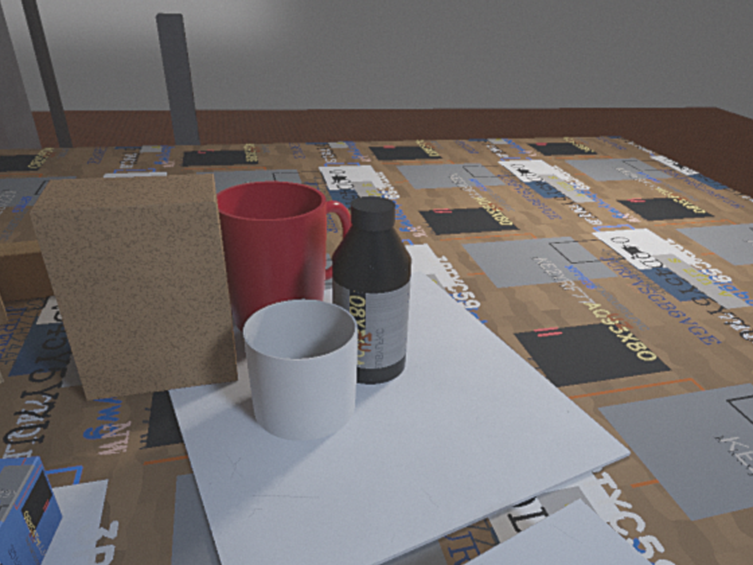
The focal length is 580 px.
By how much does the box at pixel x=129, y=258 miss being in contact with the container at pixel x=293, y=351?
1 inch.
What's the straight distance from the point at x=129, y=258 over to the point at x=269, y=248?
4 inches.
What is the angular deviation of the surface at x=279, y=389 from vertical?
1 deg.
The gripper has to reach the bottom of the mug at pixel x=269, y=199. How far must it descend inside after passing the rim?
4 inches.
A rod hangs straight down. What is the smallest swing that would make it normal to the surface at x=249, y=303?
85 deg.
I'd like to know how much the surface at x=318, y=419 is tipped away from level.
88 deg.
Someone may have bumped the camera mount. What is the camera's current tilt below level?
28 deg.
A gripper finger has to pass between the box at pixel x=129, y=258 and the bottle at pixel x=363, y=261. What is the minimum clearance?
3 inches.
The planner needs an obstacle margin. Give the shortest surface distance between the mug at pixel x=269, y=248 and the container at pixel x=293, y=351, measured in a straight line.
2 inches.
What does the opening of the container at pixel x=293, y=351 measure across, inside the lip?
3 inches.
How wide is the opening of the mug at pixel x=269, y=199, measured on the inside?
3 inches.
